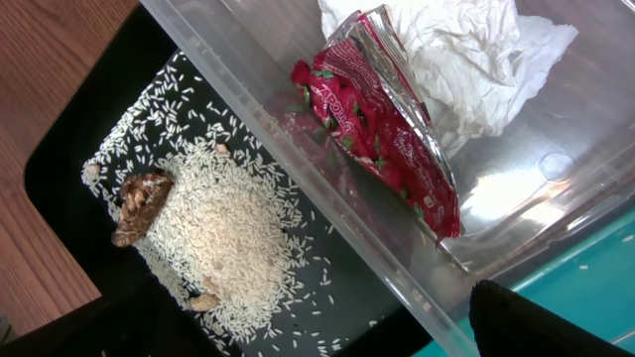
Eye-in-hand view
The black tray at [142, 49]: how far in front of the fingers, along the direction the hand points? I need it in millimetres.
174 mm.
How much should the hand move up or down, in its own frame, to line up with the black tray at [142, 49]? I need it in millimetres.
Up: 56 mm.
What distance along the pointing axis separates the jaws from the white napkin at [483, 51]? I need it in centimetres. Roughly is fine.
11 cm.
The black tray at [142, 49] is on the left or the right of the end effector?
Left.
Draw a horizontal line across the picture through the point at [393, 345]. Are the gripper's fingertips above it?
Yes.
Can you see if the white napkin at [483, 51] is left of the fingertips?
No.
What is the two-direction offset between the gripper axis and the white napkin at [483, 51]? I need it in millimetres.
Right: 85 mm / up: 59 mm.
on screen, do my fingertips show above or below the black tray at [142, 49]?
Below.
